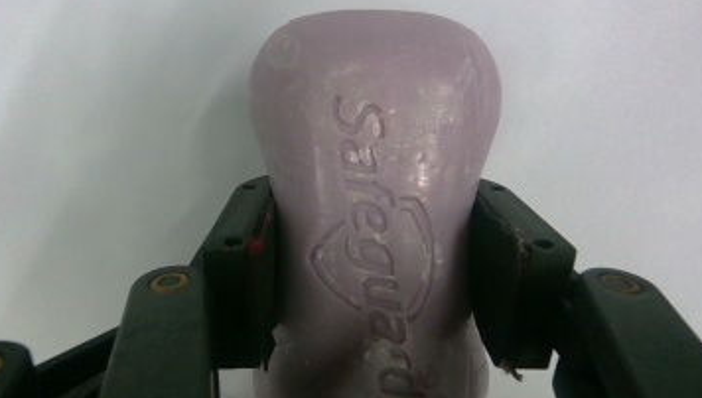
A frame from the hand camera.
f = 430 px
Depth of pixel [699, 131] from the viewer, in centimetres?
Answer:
13.3 centimetres
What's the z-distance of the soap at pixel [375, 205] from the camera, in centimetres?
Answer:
7.1 centimetres
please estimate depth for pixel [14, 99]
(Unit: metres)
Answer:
0.127 metres
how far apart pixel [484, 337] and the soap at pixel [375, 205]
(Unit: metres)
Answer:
0.035 metres
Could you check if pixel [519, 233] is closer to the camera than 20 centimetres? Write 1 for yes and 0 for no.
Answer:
1
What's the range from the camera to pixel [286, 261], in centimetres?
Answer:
8.1 centimetres
